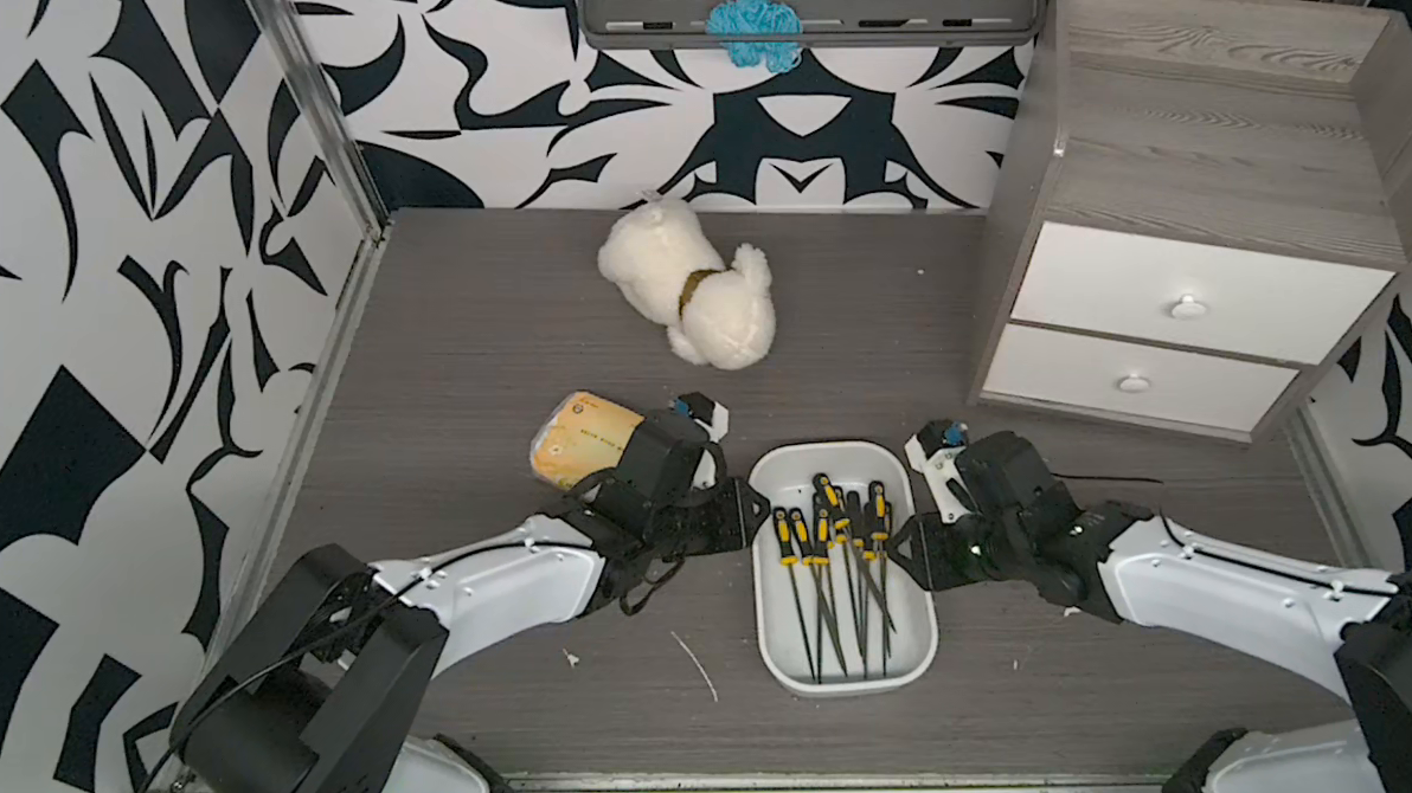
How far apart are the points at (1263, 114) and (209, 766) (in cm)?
97.0
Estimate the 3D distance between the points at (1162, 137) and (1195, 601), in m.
0.471
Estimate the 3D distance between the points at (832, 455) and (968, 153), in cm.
49.4
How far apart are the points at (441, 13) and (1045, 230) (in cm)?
71.6
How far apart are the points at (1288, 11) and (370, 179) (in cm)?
109.9
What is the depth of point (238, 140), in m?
0.959
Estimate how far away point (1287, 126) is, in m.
0.872
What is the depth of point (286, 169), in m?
1.055
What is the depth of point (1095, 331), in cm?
90.0
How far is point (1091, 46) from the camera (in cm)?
92.4
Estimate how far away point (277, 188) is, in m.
1.041
